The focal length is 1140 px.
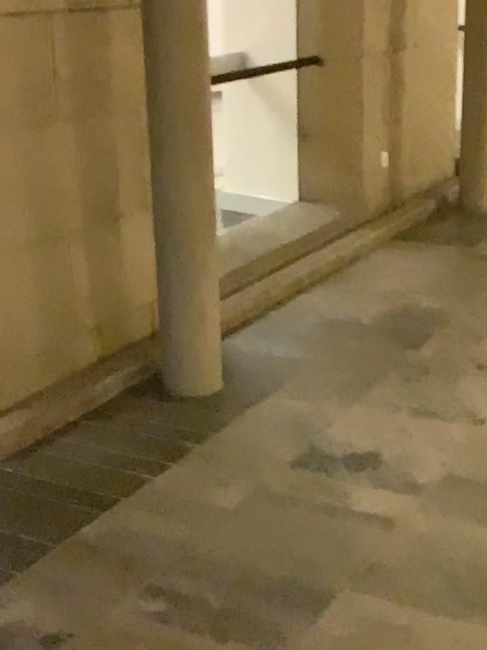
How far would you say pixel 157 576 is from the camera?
285 cm

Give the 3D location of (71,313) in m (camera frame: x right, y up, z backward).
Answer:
(-0.64, 0.04, -4.26)

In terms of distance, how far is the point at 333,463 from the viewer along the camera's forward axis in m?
3.46

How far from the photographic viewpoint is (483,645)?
99.9 inches

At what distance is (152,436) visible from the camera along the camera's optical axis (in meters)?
3.70

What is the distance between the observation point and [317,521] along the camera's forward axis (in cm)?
310

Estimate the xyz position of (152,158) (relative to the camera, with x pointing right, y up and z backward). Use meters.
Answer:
(-0.32, 0.58, -3.98)

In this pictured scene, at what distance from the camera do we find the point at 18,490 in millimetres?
3345

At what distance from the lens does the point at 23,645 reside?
101 inches

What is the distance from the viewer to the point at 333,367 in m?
4.24

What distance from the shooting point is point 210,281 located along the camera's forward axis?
3.91 m
